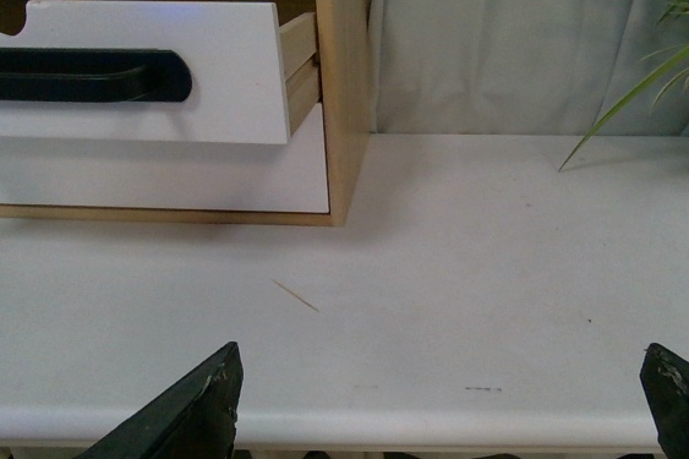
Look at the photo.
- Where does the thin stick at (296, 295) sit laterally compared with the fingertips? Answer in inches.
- left: 3.1 inches
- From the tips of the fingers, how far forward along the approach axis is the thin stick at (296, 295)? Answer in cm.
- around 21.3 centimeters
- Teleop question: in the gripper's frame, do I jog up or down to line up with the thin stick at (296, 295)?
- down
